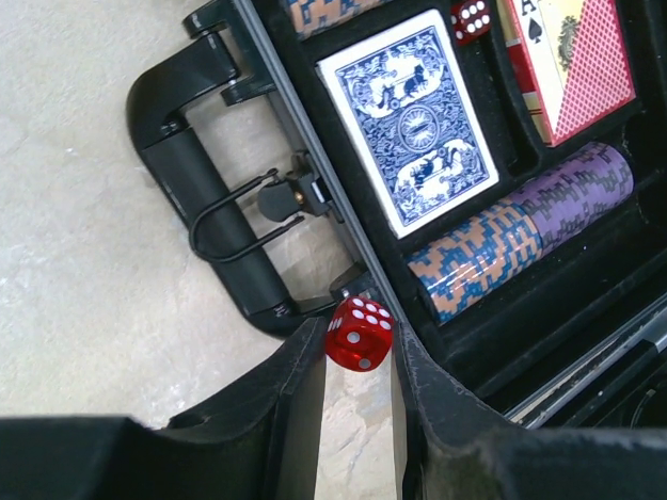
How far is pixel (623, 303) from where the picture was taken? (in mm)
265 millimeters, roughly.

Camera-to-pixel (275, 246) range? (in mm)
It's roughly 236 millimeters from the lens.

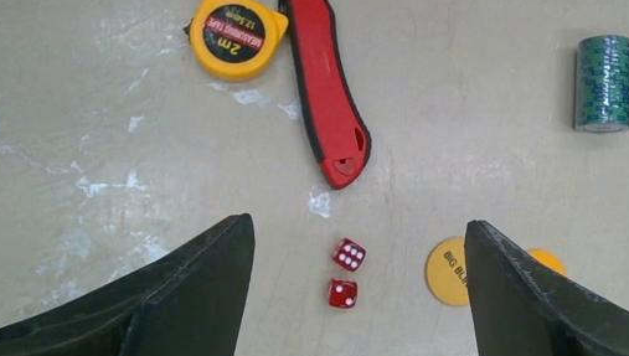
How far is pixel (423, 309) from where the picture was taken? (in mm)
383 millimeters, roughly.

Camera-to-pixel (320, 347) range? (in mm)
It's roughly 375 millimeters from the lens.

